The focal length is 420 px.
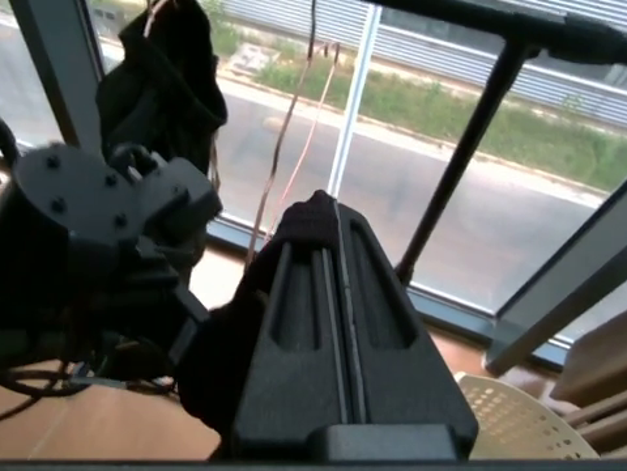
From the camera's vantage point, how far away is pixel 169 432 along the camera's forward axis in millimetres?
1121

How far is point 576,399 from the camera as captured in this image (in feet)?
3.902

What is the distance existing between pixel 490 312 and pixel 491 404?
1.174 feet

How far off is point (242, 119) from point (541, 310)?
0.948 metres

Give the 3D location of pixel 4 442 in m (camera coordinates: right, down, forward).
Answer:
(-0.815, 0.547, 1.063)

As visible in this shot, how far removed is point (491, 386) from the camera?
1061mm

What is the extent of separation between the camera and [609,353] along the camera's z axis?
42.59 inches

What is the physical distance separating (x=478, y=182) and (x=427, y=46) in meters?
0.365

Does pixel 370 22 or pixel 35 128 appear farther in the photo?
pixel 35 128

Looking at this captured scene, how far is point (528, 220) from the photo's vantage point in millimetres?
1096

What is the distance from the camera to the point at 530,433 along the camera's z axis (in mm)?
1079

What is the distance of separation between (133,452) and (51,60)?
1024 millimetres

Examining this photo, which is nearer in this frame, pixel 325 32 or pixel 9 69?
pixel 325 32

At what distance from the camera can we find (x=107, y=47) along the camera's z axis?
1125mm

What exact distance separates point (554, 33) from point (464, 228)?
887 millimetres

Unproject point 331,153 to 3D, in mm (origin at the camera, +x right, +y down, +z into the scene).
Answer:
(47, -218, 1136)

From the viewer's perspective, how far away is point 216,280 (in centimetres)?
136.1

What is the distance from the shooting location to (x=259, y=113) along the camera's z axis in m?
1.119

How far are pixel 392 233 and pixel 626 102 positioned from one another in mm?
635

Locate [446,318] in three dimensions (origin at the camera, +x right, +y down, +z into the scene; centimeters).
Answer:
(41.7, 26.2, 134.4)
